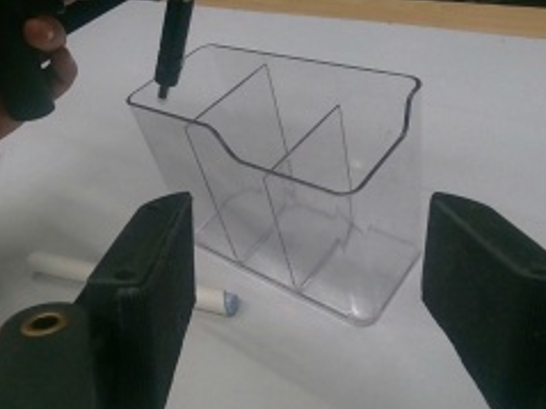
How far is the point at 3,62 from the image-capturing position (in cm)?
23.1

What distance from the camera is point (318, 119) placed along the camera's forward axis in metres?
0.251

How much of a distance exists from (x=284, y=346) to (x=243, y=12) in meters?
0.449

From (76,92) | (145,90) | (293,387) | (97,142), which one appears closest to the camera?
(293,387)

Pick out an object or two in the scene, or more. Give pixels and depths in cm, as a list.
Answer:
- pen (179, 19): 20.7 cm
- organizer (288, 186): 19.7 cm

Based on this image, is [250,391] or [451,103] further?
[451,103]

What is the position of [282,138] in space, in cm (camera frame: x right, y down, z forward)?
(0.5, -3.7, 27.6)

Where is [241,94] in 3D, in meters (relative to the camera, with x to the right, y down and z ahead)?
(-0.016, -0.054, 0.243)

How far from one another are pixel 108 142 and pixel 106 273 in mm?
366

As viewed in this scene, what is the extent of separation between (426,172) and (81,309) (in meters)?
0.273

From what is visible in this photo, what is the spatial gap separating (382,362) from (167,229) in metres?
0.168

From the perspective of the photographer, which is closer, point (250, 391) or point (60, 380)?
point (60, 380)

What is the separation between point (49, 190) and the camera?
38.0 cm

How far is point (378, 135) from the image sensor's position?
234 millimetres

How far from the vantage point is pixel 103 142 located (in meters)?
0.416

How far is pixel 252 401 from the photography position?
0.730 ft

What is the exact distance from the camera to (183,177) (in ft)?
0.822

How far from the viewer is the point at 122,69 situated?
52.4cm
